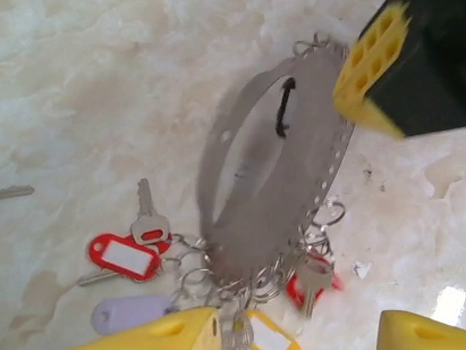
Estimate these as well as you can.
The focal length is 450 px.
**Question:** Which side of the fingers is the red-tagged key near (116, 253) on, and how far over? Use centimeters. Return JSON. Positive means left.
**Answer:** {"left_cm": 12.5}

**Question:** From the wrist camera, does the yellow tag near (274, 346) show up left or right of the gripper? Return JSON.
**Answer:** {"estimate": "left"}

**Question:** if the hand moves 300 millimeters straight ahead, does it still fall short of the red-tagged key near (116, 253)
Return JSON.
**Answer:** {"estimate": false}

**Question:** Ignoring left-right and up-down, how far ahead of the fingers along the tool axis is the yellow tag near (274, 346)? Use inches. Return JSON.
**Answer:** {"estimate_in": 5.5}

